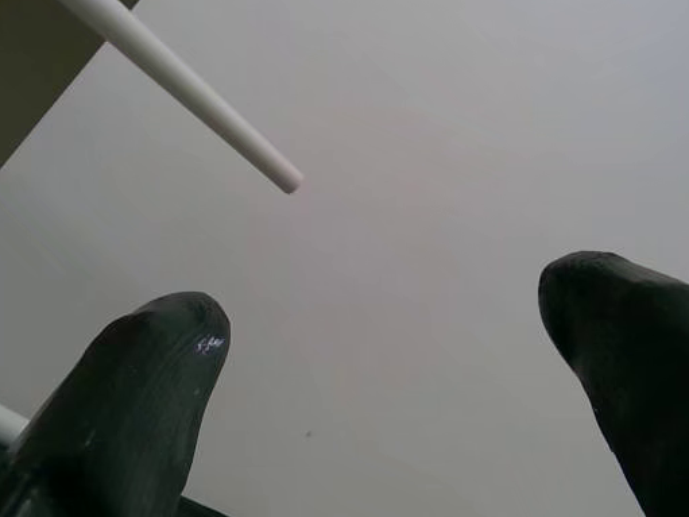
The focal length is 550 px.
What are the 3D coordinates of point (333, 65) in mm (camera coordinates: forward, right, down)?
(498, -11, -178)

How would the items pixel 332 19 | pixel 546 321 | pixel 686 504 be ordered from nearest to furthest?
pixel 686 504 < pixel 546 321 < pixel 332 19

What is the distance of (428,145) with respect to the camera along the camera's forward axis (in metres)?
0.521

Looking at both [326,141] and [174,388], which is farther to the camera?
[326,141]

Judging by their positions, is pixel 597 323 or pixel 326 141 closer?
pixel 597 323

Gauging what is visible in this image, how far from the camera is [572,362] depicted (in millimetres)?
97

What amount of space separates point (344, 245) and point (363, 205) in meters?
0.041

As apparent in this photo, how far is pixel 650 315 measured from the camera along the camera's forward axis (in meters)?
0.077

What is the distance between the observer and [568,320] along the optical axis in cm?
9.6

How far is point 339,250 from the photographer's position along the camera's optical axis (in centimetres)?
51.2

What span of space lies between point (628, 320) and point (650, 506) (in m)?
0.025

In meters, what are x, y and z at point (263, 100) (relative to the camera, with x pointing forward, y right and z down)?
(0.485, -0.073, -0.142)

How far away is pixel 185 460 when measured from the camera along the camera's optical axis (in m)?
0.082

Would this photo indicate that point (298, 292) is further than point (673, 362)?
Yes

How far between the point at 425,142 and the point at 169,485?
1.570 ft

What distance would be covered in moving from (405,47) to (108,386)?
503 mm

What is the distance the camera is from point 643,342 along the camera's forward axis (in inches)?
2.98

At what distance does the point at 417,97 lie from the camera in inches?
20.32

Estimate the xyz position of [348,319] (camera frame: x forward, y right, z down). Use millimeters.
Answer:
(522, 3, 57)

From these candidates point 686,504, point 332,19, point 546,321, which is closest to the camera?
point 686,504

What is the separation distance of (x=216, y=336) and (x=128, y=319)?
0.71 inches

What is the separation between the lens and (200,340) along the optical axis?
0.272 feet

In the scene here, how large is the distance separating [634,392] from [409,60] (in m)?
0.484
